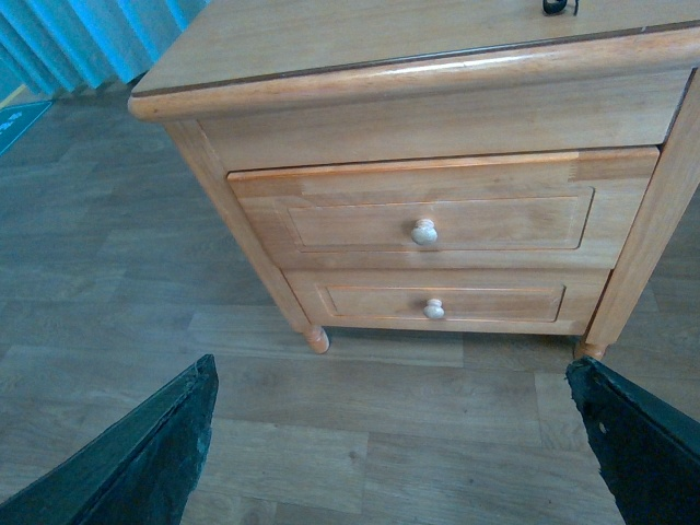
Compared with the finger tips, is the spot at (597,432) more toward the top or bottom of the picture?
bottom

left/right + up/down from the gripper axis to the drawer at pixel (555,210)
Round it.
right 0.17 meters, down 0.08 meters

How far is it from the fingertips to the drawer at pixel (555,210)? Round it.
0.35 meters

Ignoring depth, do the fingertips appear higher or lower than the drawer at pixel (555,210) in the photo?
lower

